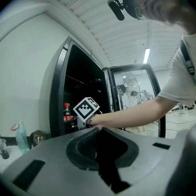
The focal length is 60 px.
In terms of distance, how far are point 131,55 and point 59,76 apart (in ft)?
10.32

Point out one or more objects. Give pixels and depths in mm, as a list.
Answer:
- fridge (57,96): 119 mm

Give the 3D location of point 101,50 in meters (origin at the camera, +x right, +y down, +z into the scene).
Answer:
(0.115, -1.773, 1.801)

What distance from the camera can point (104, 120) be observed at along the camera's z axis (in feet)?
0.68

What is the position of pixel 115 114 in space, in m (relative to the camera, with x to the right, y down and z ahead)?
(0.065, 0.061, 0.206)

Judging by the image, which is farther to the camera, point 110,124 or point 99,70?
point 99,70

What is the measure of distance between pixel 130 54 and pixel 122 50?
0.51 m

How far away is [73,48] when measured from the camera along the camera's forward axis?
22.4 centimetres

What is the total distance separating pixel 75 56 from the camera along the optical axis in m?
0.28

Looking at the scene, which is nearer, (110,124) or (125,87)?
(110,124)

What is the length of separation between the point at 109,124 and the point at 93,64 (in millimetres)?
377

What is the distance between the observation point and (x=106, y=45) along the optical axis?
1.67m

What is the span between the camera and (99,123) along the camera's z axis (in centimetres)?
21.2

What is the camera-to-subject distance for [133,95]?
42.3cm

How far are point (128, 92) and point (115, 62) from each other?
2788mm

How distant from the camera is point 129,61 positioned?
8.023 feet

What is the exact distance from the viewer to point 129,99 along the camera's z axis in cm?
42.6

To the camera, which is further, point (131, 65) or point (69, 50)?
point (131, 65)
